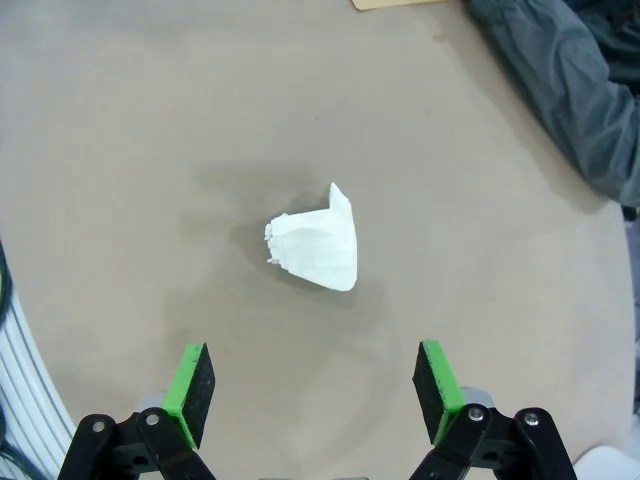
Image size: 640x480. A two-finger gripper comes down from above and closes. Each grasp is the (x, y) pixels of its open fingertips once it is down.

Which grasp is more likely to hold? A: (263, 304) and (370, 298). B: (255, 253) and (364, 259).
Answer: B

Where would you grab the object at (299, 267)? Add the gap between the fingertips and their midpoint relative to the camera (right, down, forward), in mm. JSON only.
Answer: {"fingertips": [[247, 235], [369, 249]], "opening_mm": 85, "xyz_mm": [-7, -5, 246]}

